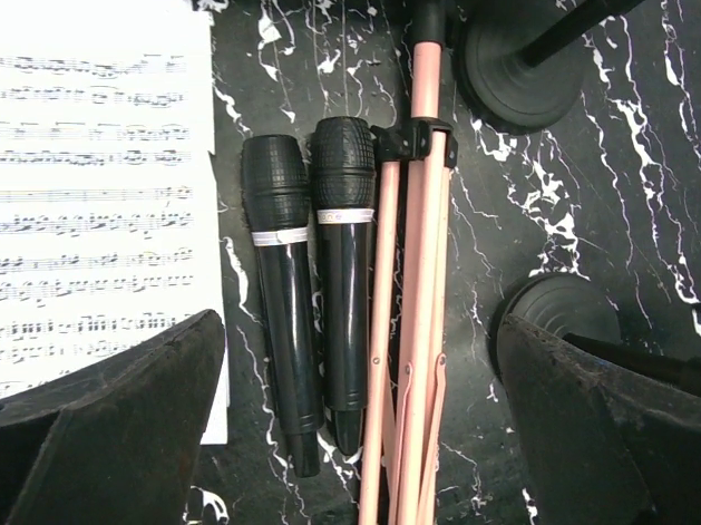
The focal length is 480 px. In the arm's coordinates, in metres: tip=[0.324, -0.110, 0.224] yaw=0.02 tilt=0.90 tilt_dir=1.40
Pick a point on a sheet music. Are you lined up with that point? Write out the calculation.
Sheet music: at (61, 262)
Where the gripper would land if it went straight down: (298, 288)
Gap right in the image: about -0.153 m
Gap up in the image: about 0.016 m
Image right, in the arm's axes = (cos(yaw), sin(yaw)) = (cos(0.02), sin(0.02)) = (1.000, 0.020)
Image up, in the arm's axes = (-sin(yaw), cos(yaw)) = (-0.020, 1.000)
Move = gap right * image right + gap up * image up = -0.153 * (1.000, 0.020) + 0.016 * (-0.020, 1.000) = (-0.153, 0.013) m
Target = tip + move = (0.324, -0.110) + (-0.153, 0.013) = (0.171, -0.097) m
Length of the move = sqrt((-0.153)^2 + 0.013^2) = 0.154 m
Lined up (within 0.02 m)? 0.154 >= 0.02, so no
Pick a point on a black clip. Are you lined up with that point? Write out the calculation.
Black clip: at (403, 141)
Where the gripper would land if it went straight down: (298, 288)
Gap right in the image: about 0.069 m
Gap up in the image: about 0.100 m
Image right, in the arm's axes = (cos(yaw), sin(yaw)) = (cos(0.02), sin(0.02)) = (1.000, 0.020)
Image up, in the arm's axes = (-sin(yaw), cos(yaw)) = (-0.020, 1.000)
Move = gap right * image right + gap up * image up = 0.069 * (1.000, 0.020) + 0.100 * (-0.020, 1.000) = (0.067, 0.101) m
Target = tip + move = (0.324, -0.110) + (0.067, 0.101) = (0.391, -0.009) m
Length of the move = sqrt(0.067^2 + 0.101^2) = 0.121 m
Lined up (within 0.02 m)? 0.121 >= 0.02, so no
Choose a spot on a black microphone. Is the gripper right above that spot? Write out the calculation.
Black microphone: at (275, 187)
Where the gripper would land if it went straight down: (298, 288)
Gap right in the image: about -0.017 m
Gap up in the image: about 0.064 m
Image right, in the arm's axes = (cos(yaw), sin(yaw)) = (cos(0.02), sin(0.02)) = (1.000, 0.020)
Image up, in the arm's axes = (-sin(yaw), cos(yaw)) = (-0.020, 1.000)
Move = gap right * image right + gap up * image up = -0.017 * (1.000, 0.020) + 0.064 * (-0.020, 1.000) = (-0.018, 0.064) m
Target = tip + move = (0.324, -0.110) + (-0.018, 0.064) = (0.306, -0.046) m
Length of the move = sqrt((-0.018)^2 + 0.064^2) = 0.066 m
Lined up (within 0.02 m)? 0.066 >= 0.02, so no
